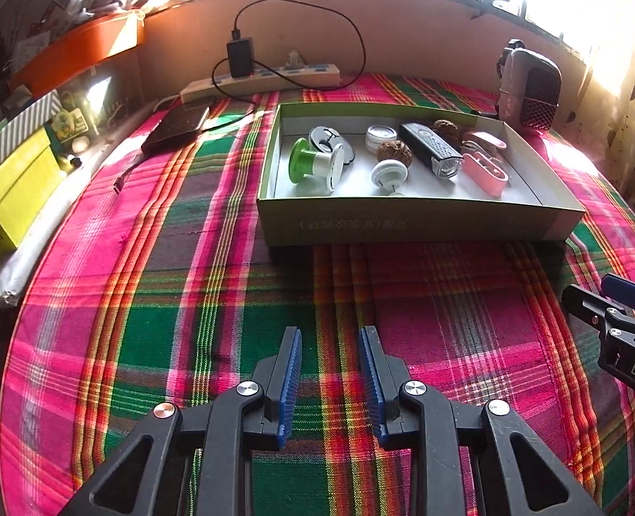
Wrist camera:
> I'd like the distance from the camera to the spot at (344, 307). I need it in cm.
Around 13.8 cm
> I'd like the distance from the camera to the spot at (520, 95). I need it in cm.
Around 24.9 cm
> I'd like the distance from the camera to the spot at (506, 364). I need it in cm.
Around 11.2 cm
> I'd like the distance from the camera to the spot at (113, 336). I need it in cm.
Around 12.7 cm
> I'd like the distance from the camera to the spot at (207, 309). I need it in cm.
Around 13.9 cm
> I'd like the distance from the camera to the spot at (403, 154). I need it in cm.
Around 19.3 cm
